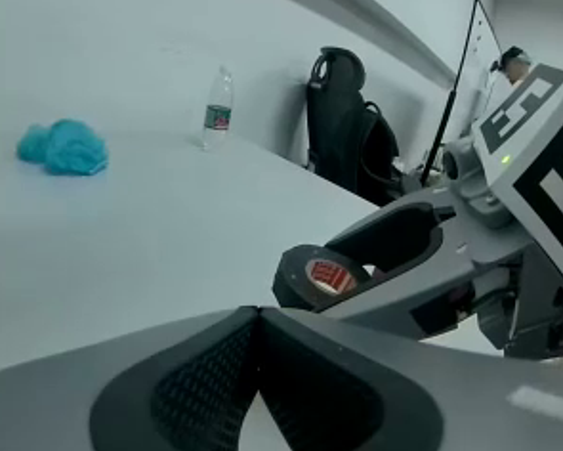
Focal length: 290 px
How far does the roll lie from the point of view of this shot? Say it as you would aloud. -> One hundred eighty-nine millimetres
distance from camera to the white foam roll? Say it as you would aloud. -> Not in view
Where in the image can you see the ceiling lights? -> Ceiling lights not visible
